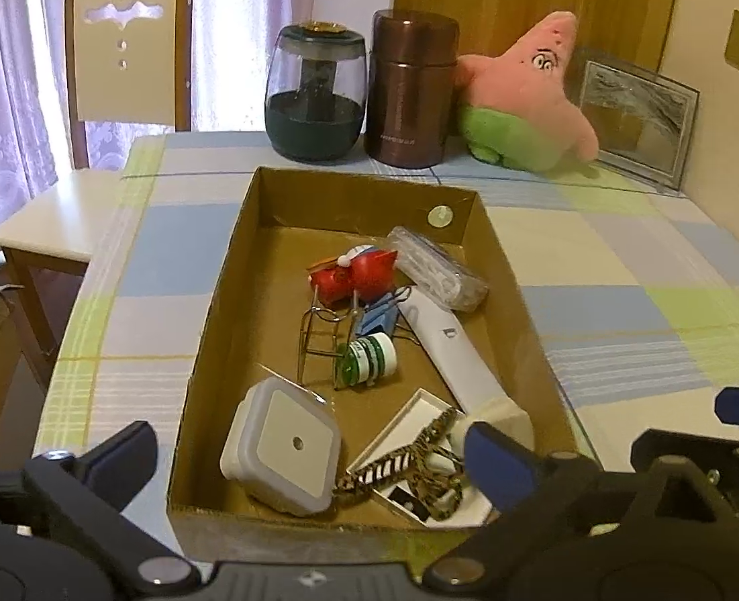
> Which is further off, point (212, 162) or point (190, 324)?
Point (212, 162) is more distant.
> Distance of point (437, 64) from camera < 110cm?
Yes.
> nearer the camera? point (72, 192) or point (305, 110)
Point (305, 110), I think.
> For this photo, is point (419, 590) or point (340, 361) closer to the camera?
Point (419, 590) is nearer the lens.
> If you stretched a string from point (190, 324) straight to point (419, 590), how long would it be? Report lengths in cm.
The distance is about 35cm.
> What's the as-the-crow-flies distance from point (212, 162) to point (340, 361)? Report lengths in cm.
Looks like 36cm.
